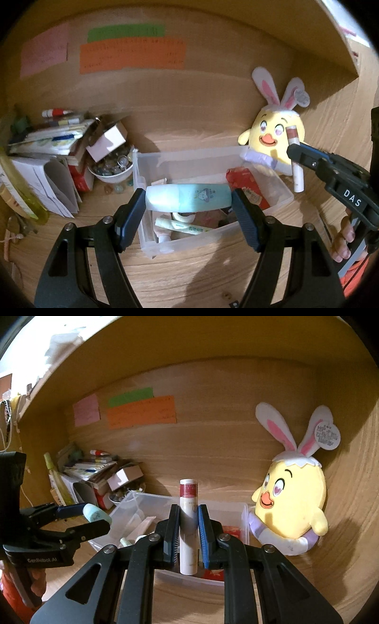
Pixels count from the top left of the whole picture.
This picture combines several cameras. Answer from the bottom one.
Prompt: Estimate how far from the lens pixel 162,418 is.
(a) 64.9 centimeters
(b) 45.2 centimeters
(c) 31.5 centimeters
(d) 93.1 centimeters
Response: c

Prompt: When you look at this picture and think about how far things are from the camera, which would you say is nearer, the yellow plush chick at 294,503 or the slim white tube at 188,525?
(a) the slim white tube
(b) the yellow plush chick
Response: a

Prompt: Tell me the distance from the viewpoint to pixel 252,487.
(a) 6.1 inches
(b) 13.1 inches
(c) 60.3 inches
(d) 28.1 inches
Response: b

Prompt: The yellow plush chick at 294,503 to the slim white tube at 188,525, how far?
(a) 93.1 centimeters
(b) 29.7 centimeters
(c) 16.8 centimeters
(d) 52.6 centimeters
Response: c

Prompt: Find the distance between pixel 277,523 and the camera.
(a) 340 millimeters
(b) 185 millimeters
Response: b

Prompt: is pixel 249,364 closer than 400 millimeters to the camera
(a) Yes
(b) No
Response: a

